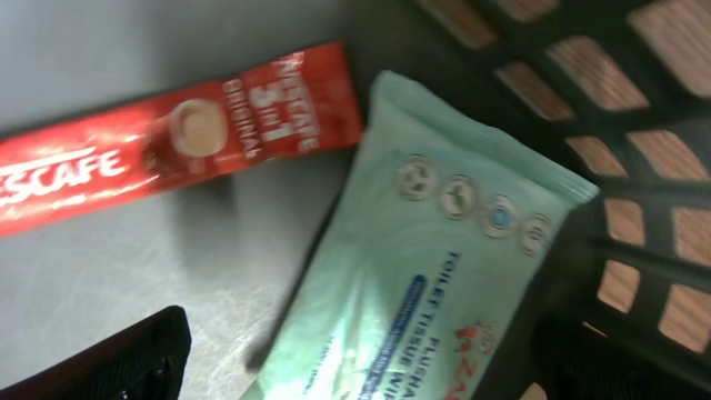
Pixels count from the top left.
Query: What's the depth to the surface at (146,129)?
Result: Around 11.2 centimetres.
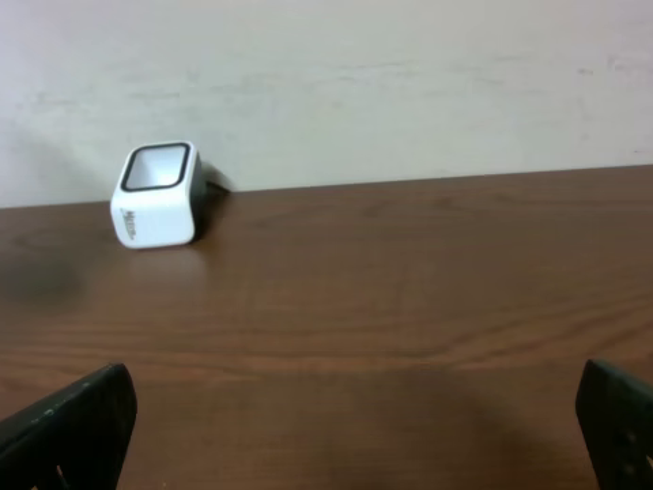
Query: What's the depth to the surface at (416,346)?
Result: Around 34.0 centimetres.
